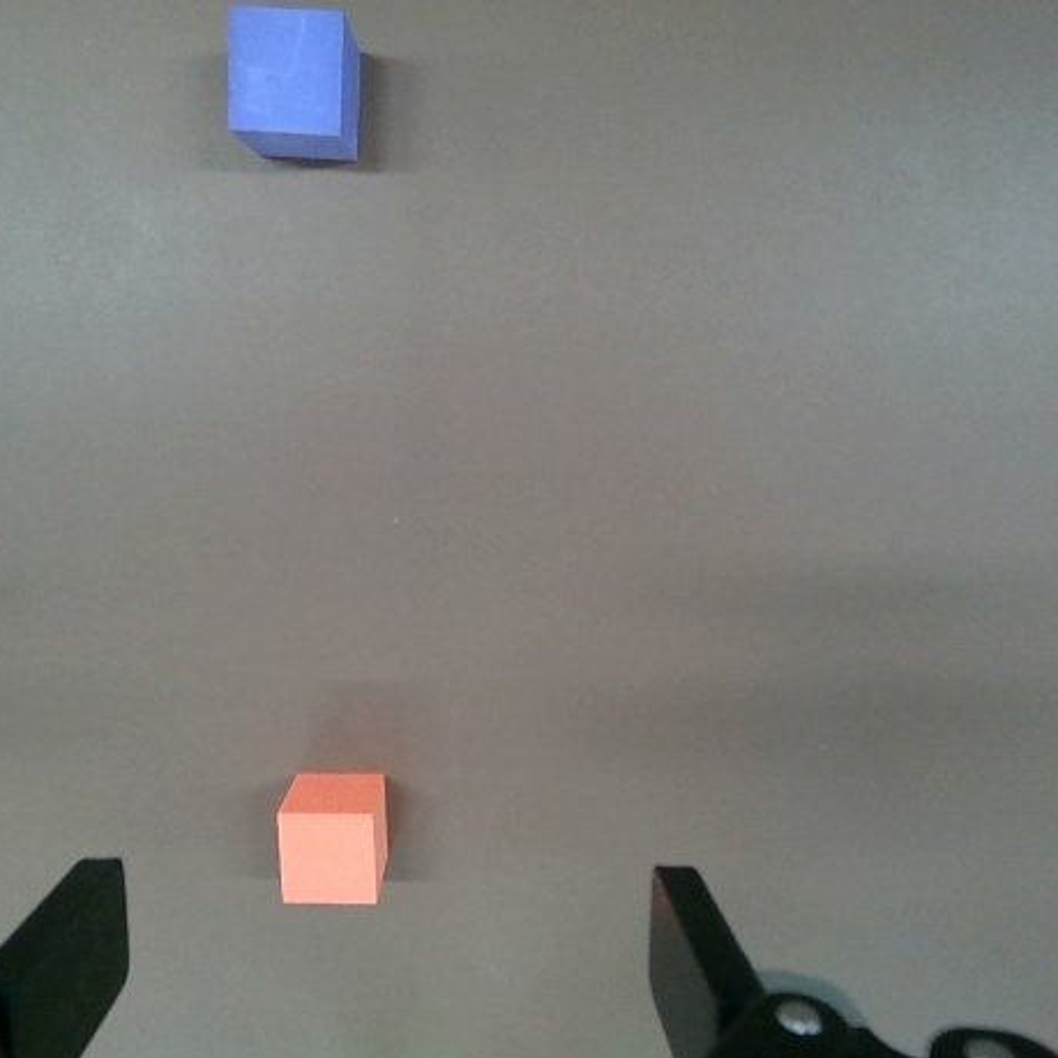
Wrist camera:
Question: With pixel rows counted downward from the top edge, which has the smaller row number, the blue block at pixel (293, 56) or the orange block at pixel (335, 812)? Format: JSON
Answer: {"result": "the blue block"}

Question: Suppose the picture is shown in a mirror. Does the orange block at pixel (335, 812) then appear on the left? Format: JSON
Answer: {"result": "no"}

